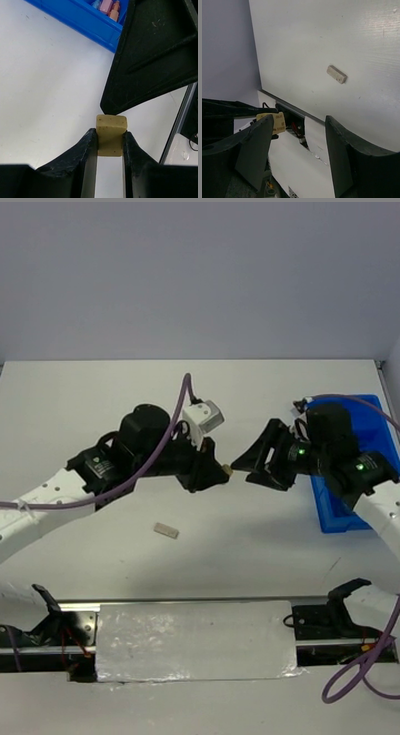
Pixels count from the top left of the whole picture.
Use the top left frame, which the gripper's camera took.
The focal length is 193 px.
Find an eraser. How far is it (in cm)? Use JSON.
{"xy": [111, 134], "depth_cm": 14.1}
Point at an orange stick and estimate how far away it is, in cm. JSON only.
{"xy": [116, 9], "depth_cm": 46.5}
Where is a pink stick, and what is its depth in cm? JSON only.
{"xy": [106, 3], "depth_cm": 45.6}
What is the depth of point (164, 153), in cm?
43.4
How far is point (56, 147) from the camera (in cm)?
35.8
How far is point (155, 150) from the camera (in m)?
0.42
